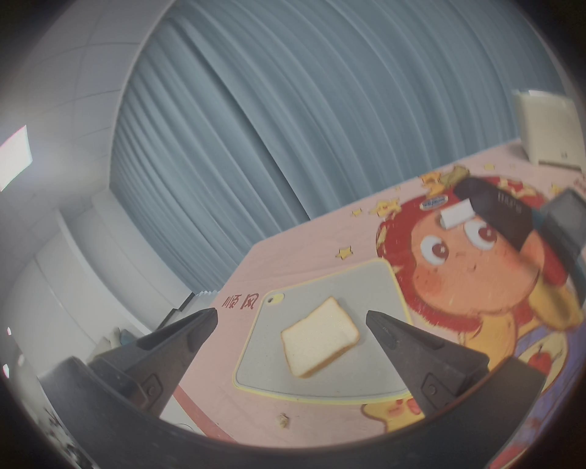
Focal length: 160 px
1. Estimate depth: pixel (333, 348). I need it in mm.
154
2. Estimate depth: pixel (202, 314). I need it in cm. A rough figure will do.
8
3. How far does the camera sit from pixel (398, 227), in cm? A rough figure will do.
27
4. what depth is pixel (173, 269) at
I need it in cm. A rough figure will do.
257
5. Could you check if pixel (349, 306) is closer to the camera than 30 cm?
Yes.
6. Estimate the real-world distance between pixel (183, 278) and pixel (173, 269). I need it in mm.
254
